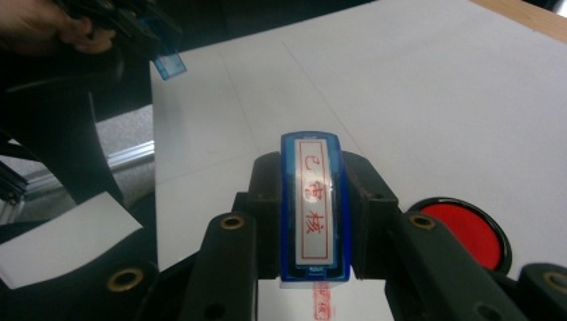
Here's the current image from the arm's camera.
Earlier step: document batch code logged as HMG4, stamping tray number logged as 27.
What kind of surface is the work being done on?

The work is on a flat surface covered by a large white sheet.

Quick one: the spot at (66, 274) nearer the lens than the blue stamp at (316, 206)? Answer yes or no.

no

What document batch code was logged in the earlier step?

The document batch code logged was HMG4.

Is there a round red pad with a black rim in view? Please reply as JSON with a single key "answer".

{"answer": "yes"}

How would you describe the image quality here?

Dim, grainy and slightly soft

